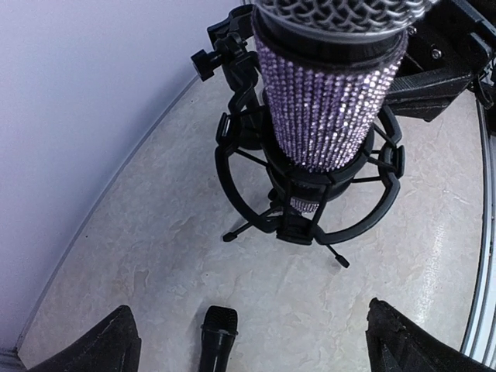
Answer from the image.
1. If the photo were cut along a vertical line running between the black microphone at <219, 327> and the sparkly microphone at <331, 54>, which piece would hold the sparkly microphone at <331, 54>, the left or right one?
right
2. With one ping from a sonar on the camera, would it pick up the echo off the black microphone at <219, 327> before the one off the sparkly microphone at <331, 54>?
no
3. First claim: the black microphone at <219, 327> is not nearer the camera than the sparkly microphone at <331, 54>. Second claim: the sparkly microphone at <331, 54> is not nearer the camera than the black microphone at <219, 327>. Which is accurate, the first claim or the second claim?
the first claim
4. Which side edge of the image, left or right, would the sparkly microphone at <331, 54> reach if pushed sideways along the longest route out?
left
